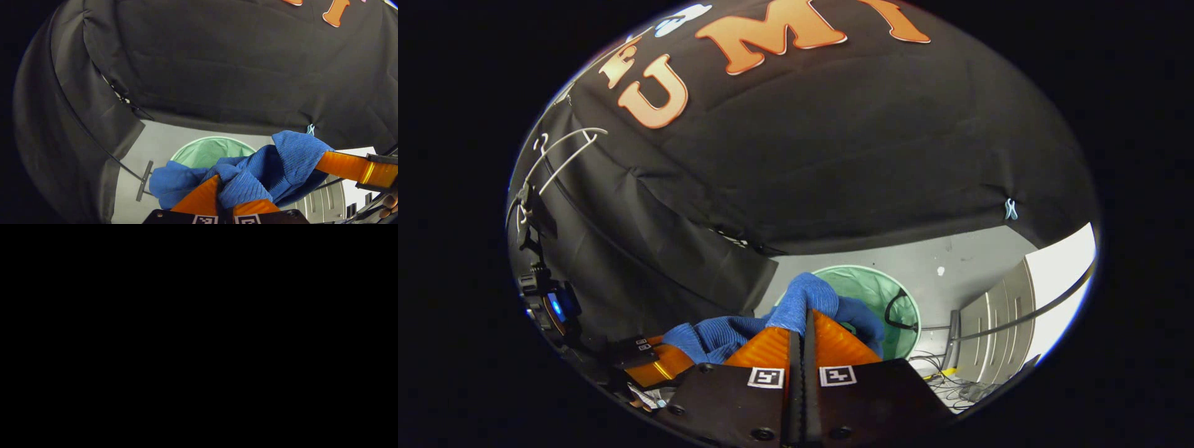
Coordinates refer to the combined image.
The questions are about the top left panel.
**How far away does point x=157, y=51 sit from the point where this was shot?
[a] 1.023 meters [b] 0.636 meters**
b

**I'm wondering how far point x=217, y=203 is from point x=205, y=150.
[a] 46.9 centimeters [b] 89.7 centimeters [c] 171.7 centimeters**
a

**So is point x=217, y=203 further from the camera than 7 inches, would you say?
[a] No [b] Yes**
a

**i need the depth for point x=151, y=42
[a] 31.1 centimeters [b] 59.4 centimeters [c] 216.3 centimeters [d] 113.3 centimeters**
b

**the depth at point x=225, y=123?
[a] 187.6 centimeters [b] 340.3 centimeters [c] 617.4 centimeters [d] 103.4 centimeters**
d

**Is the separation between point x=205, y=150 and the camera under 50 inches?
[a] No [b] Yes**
b

